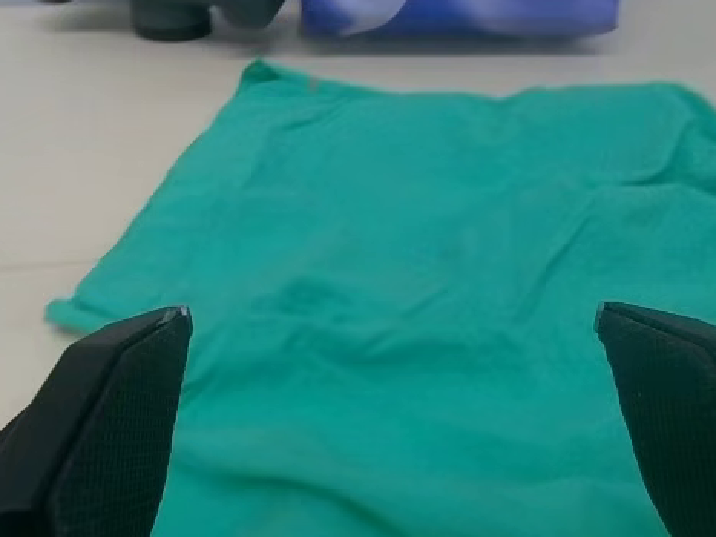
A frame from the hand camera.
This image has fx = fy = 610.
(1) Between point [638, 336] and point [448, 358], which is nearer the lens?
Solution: point [638, 336]
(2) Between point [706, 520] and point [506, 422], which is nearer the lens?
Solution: point [706, 520]
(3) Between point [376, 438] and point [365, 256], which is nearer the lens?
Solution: point [376, 438]
